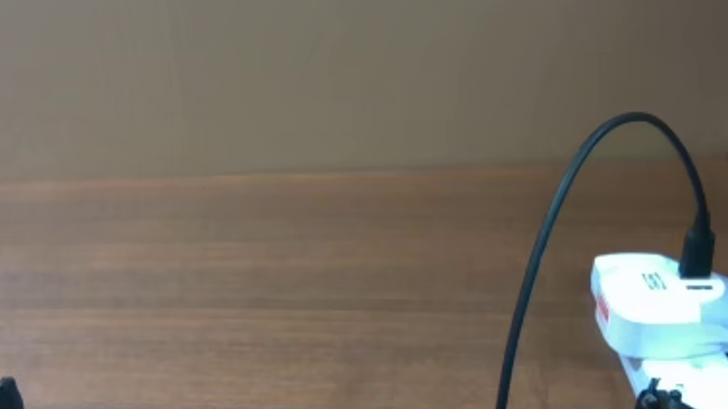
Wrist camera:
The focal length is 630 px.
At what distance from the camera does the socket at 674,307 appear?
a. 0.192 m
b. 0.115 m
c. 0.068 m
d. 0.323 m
d
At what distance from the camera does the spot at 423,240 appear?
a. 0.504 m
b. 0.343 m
a
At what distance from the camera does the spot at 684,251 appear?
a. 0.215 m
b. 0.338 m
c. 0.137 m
b
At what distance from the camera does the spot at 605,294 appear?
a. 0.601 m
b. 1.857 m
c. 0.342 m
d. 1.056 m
c
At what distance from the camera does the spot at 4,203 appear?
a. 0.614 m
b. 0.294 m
a
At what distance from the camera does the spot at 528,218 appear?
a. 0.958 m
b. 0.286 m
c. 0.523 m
c
